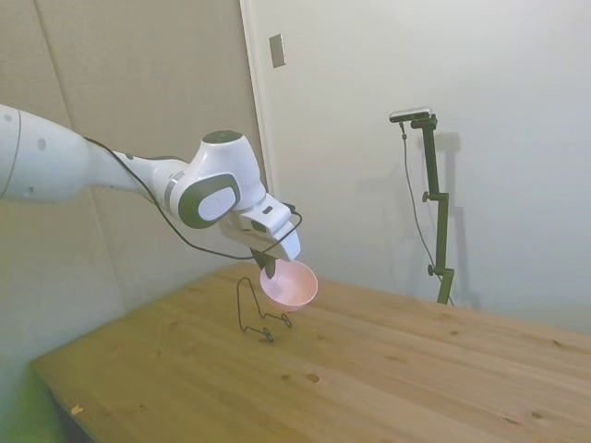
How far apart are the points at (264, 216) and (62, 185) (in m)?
0.320
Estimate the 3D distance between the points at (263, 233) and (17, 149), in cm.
38.2
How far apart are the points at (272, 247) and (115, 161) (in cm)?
31.1
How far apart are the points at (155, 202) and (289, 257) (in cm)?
26.2
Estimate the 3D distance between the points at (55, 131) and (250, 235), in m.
0.385
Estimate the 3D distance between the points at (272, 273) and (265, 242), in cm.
12.6
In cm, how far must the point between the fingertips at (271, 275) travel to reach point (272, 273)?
1.4
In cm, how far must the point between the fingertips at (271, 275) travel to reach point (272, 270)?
2.2
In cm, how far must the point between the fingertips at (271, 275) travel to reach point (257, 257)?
6.5
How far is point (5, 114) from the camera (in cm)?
39.2
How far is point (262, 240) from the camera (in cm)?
71.3
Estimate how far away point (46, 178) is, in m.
0.416
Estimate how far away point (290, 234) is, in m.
0.679
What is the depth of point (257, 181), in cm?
65.2
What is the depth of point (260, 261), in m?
0.789
